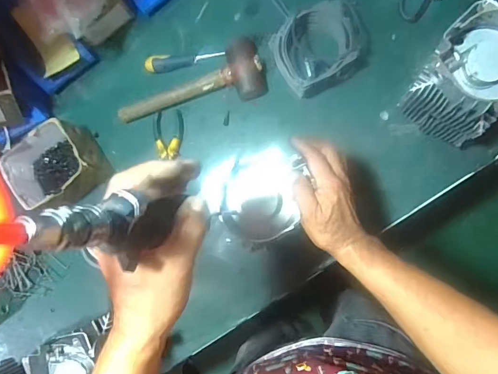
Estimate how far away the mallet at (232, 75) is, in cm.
69.4
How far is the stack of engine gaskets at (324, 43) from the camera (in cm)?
63.6
